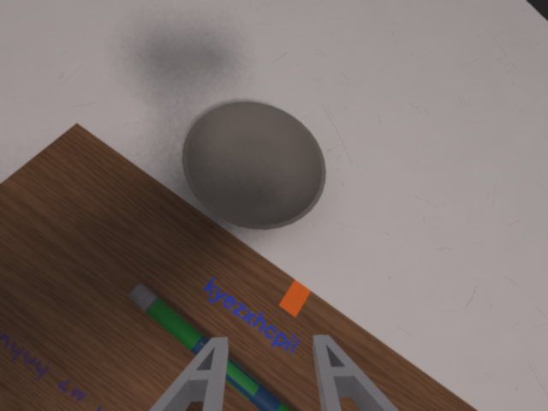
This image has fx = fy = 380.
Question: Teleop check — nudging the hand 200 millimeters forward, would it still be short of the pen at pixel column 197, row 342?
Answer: no

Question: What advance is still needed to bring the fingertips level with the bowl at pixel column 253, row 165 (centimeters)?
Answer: 17.3 centimeters

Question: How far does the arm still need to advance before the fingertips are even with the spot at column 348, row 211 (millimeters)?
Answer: 167 millimeters

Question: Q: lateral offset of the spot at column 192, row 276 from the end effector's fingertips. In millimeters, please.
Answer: 46 millimeters left

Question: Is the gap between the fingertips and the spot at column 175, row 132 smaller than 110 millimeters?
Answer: no

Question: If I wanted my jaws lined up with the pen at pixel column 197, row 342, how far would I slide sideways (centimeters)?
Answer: 3.9 centimeters left

